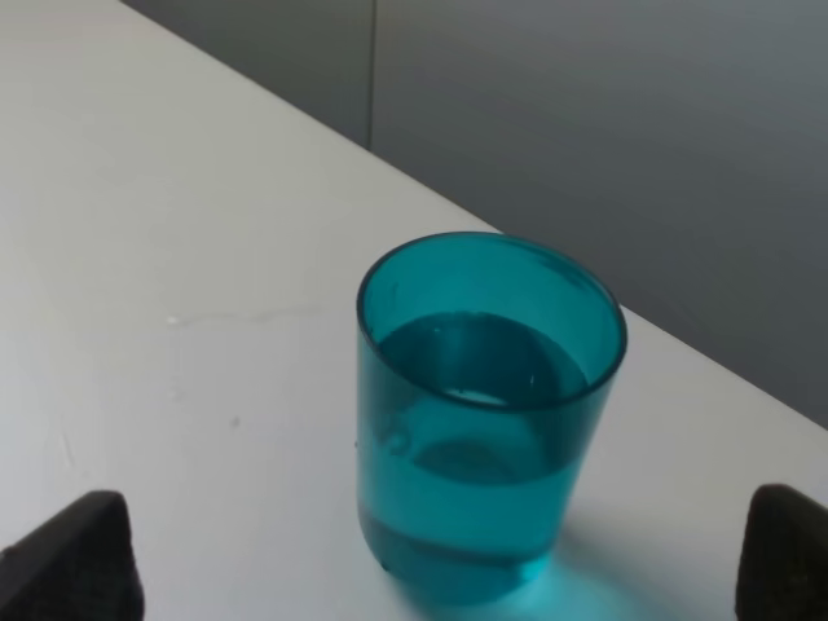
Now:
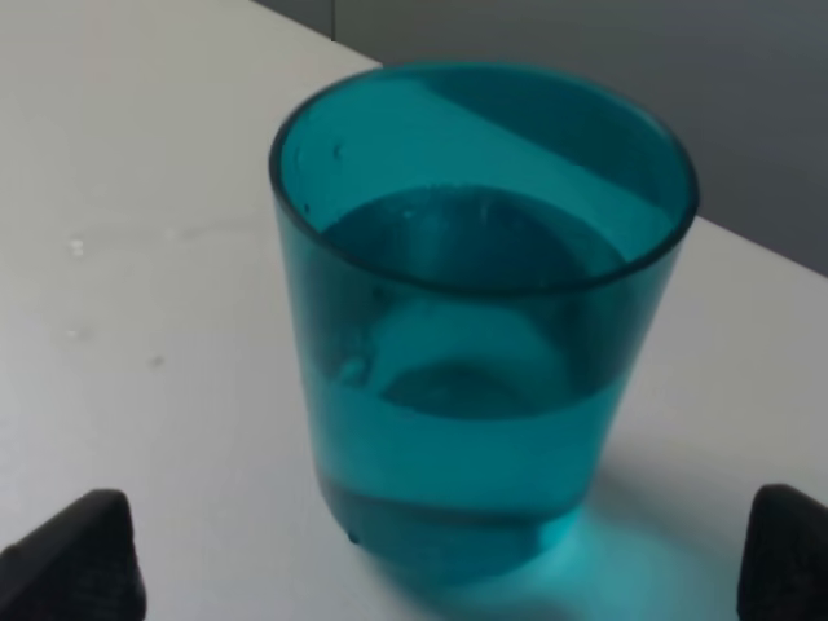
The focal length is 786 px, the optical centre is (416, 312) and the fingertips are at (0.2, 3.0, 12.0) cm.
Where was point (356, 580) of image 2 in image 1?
[383, 598]
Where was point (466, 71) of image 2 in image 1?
[487, 239]
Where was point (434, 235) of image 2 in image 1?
[456, 346]
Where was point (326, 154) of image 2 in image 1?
[387, 291]
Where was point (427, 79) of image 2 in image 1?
[459, 243]
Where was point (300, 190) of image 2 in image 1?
[371, 319]
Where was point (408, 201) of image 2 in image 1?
[438, 321]
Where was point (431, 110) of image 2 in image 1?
[461, 262]
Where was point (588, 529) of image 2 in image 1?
[555, 573]
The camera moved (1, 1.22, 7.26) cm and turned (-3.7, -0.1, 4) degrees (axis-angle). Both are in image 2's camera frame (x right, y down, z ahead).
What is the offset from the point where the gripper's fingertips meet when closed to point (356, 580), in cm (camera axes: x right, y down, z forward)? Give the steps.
In image 1: (383, 598)
Lens distortion: small
With the camera's turn undone = (383, 598) rotated by (3.7, 0.1, -4) degrees = (403, 543)
Shift in x = 403 - 356 = 47 px
Pixels from centre = 403 - 416 = -13 px
Depth = (focal length * move right - pixels from centre * move ahead) / shift = (786 * 1 - (-13) * 7.26) / 47 = (786 - (-94.38)) / 47 = 880.38 / 47 = 18.7 cm
Right of the camera = (x - centre x) * depth / focal length = (356 - 416) * 18.7 / 786 = -1.4 cm
Down from the camera = (y - centre y) * depth / focal length = (580 - 312) * 18.7 / 786 = 6.4 cm
Offset = (right, down, depth) - fingertips = (-1.4, 6.4, 18.7) - (0.2, 3.0, 12.0) = (-1.6, 3.4, 6.7) cm
Between the fingers? no
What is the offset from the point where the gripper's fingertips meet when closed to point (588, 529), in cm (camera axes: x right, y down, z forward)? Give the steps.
In image 1: (555, 573)
Lens distortion: small, but the shift is too small to rely on once the turn is undone
Depth by eye: about 20.2 cm
Right of the camera = (x - centre x) * depth / focal length = (588 - 416) * 20.2 / 786 = 4.4 cm
Down from the camera = (y - centre y) * depth / focal length = (529 - 312) * 20.2 / 786 = 5.6 cm
Offset = (right, down, depth) - fingertips = (4.4, 5.6, 20.2) - (0.2, 3.0, 12.0) = (4.2, 2.6, 8.2) cm
Between the fingers? no
